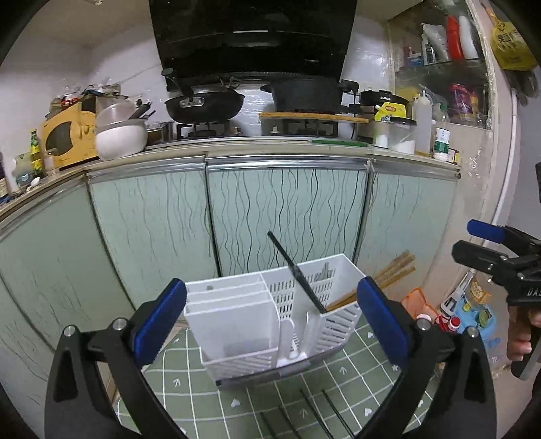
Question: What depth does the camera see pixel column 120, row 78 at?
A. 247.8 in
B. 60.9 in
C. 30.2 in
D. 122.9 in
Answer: C. 30.2 in

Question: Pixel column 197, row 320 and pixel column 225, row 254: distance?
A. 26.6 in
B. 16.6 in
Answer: B. 16.6 in

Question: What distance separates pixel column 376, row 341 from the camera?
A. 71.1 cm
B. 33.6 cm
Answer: B. 33.6 cm

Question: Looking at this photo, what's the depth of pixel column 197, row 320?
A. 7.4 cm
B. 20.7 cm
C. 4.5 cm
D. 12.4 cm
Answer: B. 20.7 cm

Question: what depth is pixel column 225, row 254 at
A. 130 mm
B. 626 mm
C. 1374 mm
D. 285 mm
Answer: B. 626 mm

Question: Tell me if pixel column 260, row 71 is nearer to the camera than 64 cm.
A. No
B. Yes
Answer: A. No

